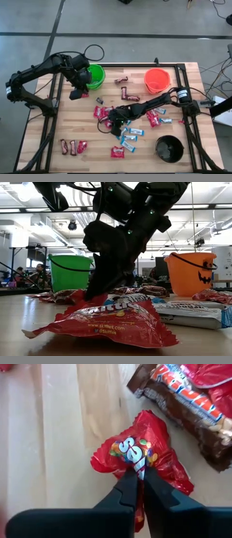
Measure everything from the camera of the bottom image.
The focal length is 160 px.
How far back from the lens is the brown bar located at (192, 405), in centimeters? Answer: 8.7
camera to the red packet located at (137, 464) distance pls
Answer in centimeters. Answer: 9.5
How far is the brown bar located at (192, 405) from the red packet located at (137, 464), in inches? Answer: 1.9
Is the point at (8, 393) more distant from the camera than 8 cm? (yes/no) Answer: Yes
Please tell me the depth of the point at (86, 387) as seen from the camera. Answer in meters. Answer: 0.146
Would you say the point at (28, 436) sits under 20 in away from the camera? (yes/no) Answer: Yes
